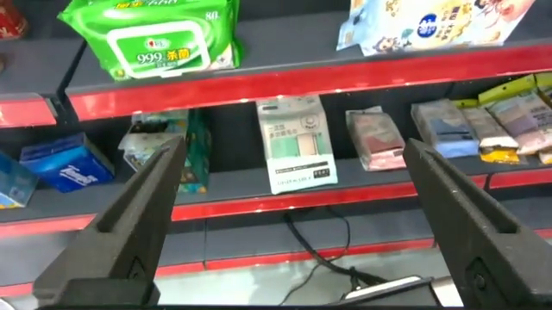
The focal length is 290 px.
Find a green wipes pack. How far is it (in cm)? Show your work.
Position in the image: (155, 39)
Opposite edges: (85, 40), (235, 40)
Span in pixels = 235 - 85 = 150 px
True span: about 17.7 cm
Depth = focal length * true span / span in pixels = 290 * 17.7 / 150 = 34.2 cm
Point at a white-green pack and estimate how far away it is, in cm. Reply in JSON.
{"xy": [296, 141], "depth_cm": 71.9}
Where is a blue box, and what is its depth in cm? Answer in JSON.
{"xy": [64, 162], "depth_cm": 65.8}
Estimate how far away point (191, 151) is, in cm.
64.4
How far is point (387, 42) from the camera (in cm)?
39.3
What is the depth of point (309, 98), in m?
0.763
